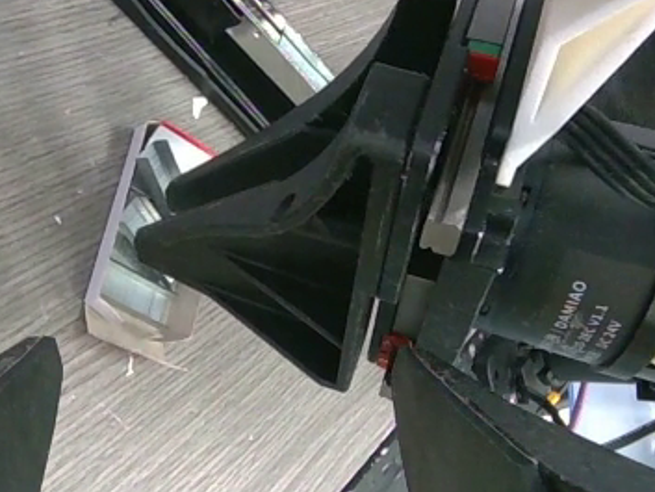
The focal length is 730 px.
<question>how far away is the surface at [195, 125] from the surface at [624, 349]
In millimetres, please. Roughly is fine. Tell me briefly.</question>
<answer>I'd say 179 mm.</answer>
<question>Of the surface at [75, 145] and the surface at [195, 125], which sits deeper in the scene? Tell me briefly.</question>
<answer>The surface at [195, 125], it's more distant.</answer>
<question>Which of the two, the surface at [546, 296] or the surface at [123, 483], is further from the camera? Tell me briefly.</question>
<answer>I'd go with the surface at [123, 483].</answer>
<question>Depth estimate for the surface at [494, 258], please. In millimetres, please. Roughly is fine. Tell me briefly.</question>
<answer>I'd estimate 140 mm.</answer>
